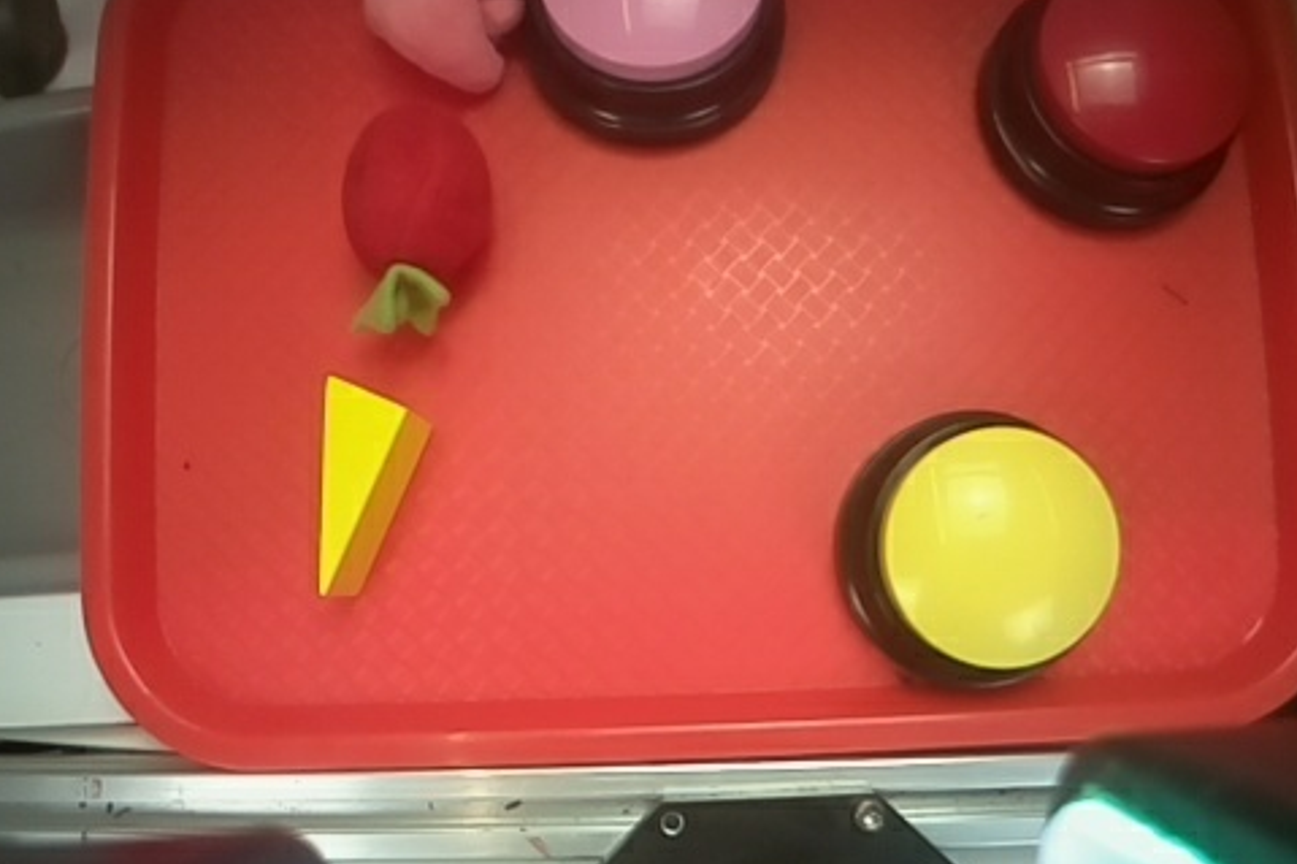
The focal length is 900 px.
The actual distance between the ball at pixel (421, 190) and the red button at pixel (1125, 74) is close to 213mm.
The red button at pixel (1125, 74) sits 261mm from the camera.
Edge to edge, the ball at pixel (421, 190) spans 42mm.
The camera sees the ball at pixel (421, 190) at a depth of 246mm.
